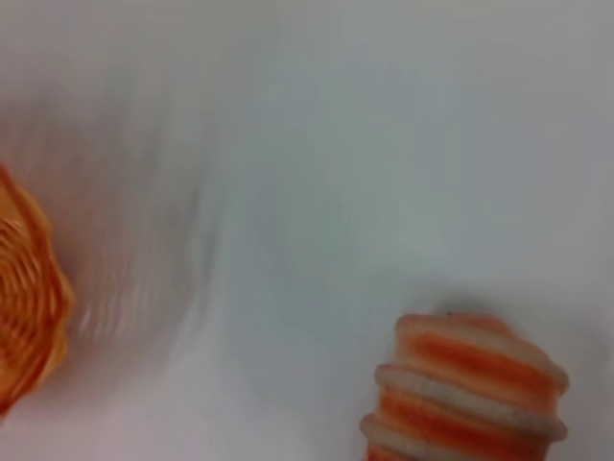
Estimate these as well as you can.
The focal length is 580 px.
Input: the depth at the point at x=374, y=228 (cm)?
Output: About 21.8 cm.
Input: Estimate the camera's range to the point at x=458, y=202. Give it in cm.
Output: About 21.2 cm.
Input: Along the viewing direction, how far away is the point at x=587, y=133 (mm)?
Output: About 205 mm.
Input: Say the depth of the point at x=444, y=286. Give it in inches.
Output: About 8.2 in.
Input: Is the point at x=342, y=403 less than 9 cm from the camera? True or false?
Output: False.
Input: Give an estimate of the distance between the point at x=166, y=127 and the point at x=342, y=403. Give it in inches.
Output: About 5.2 in.
